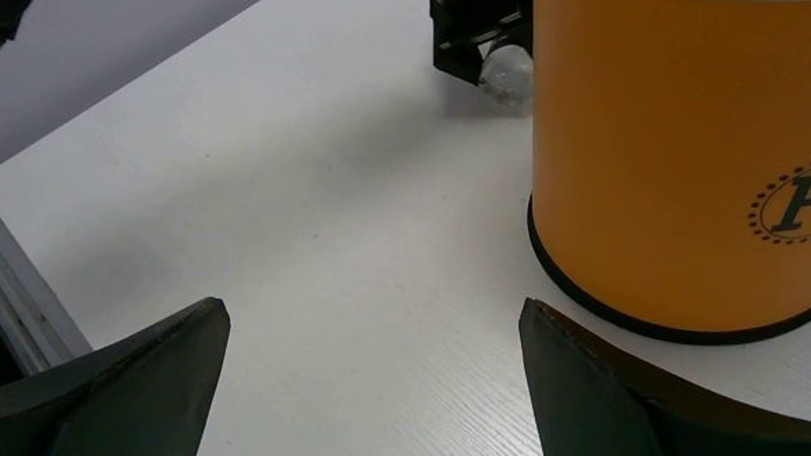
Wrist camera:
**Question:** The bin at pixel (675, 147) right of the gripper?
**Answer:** Yes

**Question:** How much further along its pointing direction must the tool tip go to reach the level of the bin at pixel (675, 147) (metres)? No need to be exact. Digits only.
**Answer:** 0.12

